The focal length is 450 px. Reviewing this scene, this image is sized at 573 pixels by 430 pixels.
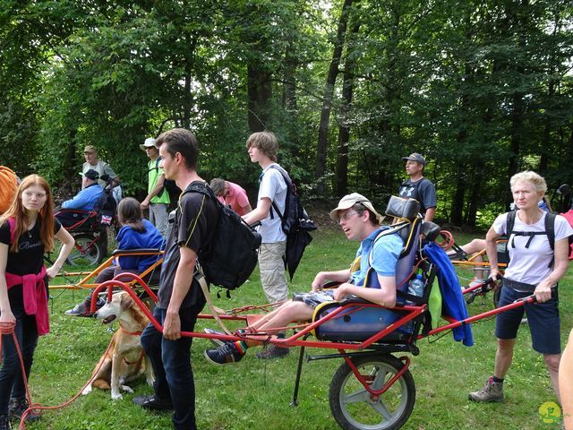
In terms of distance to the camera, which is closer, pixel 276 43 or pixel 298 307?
pixel 298 307

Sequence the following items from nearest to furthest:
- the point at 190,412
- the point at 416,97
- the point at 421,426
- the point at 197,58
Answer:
the point at 190,412 → the point at 421,426 → the point at 197,58 → the point at 416,97

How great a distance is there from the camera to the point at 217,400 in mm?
3732

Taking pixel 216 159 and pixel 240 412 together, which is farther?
pixel 216 159

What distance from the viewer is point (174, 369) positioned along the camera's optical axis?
281cm

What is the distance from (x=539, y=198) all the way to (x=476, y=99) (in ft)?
40.7

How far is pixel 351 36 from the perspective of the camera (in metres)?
15.0

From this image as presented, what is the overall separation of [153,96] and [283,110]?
3904 millimetres

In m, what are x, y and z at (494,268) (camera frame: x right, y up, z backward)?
(1.90, -0.49, -4.07)

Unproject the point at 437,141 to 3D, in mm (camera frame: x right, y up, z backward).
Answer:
(5105, 2500, -15086)

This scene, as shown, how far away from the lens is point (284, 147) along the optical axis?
12.6 meters

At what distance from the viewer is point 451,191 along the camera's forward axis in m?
19.0

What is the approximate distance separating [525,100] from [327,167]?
7616mm

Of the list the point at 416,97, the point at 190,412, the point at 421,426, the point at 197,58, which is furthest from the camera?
the point at 416,97

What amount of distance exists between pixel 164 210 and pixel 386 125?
1121cm

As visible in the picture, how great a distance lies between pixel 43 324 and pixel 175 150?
67.8 inches

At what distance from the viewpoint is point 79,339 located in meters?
4.91

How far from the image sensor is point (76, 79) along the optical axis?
33.8 ft

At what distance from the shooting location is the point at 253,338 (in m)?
2.98

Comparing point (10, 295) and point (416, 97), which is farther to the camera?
point (416, 97)

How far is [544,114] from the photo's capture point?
14.5 m

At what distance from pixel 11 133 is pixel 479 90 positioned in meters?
14.6

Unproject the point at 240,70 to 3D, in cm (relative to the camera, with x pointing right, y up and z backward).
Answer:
(-128, 401, -1235)
